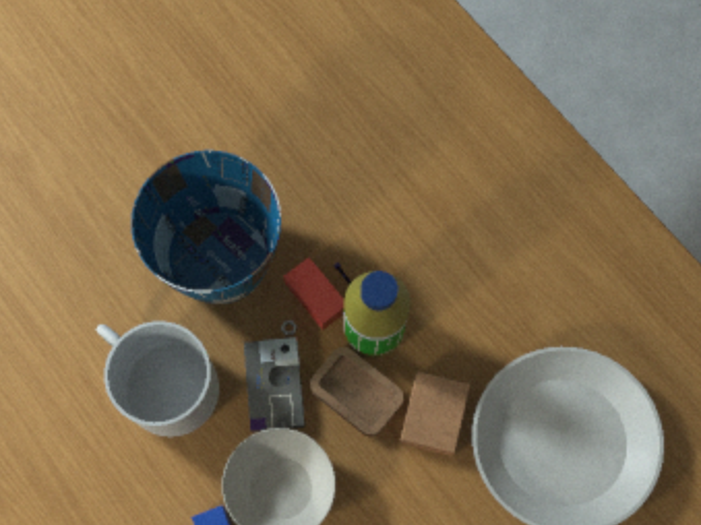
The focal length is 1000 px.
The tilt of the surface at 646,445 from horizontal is 41 degrees.
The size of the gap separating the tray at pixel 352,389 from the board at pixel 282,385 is 0.9 centimeters.
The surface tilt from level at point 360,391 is 0 degrees.
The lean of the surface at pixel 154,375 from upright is 90 degrees.
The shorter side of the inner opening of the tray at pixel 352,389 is 3.7 centimeters.
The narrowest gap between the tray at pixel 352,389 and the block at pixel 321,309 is 2.5 centimeters.
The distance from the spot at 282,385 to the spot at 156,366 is 11.9 centimeters.
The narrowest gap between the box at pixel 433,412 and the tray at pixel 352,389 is 0.6 centimeters.
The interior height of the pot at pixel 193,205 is 10.0 centimeters.
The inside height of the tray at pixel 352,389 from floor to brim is 0.9 centimeters.
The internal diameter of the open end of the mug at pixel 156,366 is 8.5 centimeters.
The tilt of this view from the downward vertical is 18 degrees.
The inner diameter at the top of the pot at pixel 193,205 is 12.6 centimeters.
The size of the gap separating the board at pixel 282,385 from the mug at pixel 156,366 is 2.7 centimeters.
